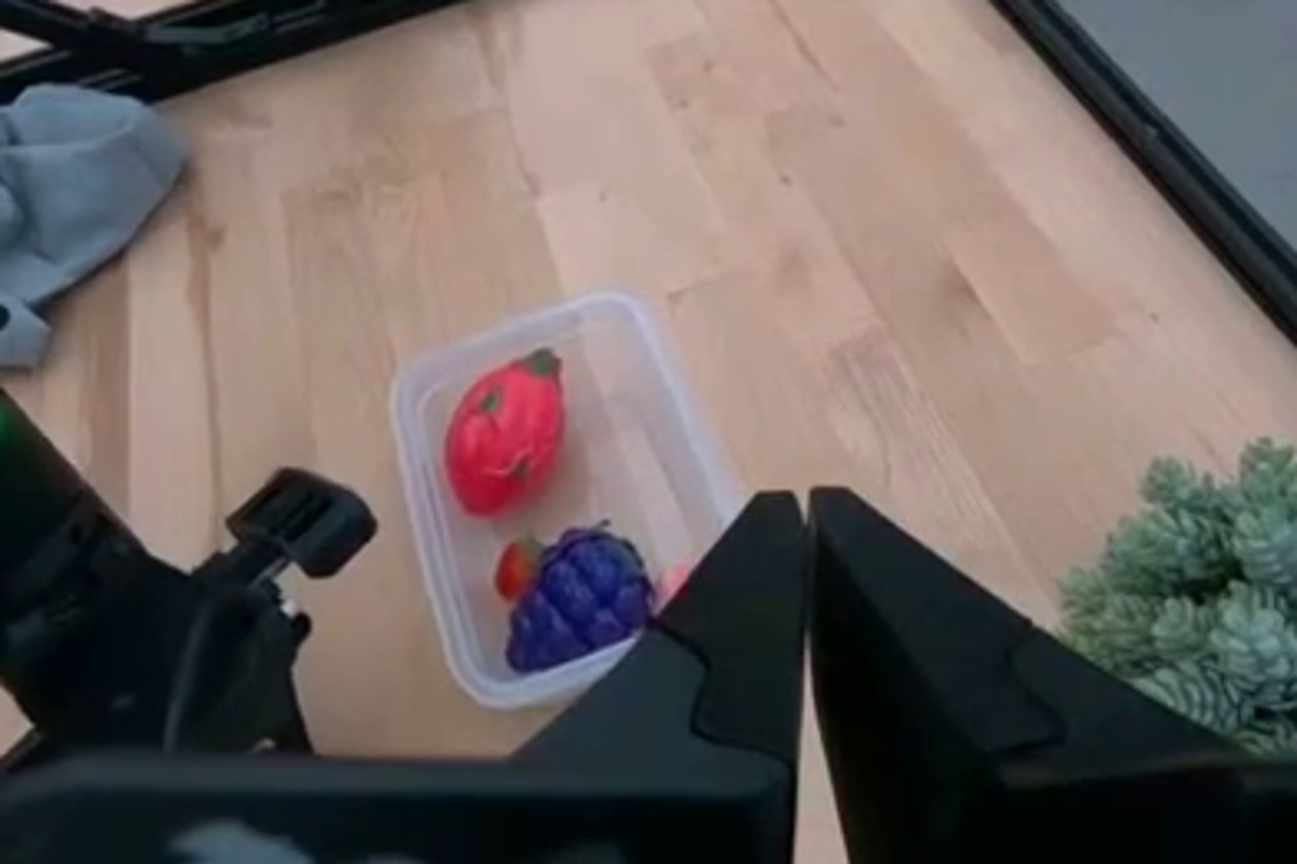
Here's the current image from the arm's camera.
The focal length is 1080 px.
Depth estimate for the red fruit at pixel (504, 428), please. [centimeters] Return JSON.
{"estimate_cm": 45.8}
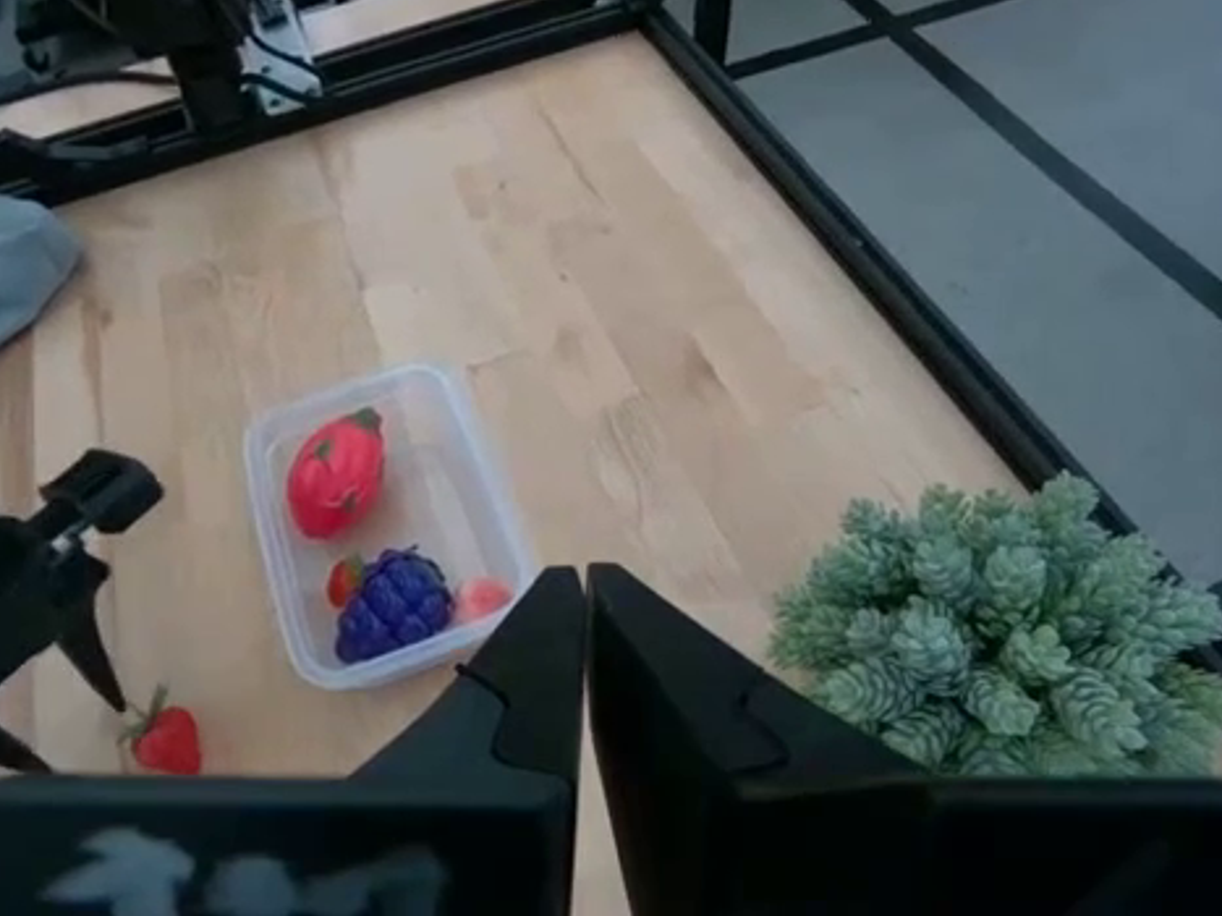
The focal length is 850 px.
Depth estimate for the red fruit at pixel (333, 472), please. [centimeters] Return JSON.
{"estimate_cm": 45.4}
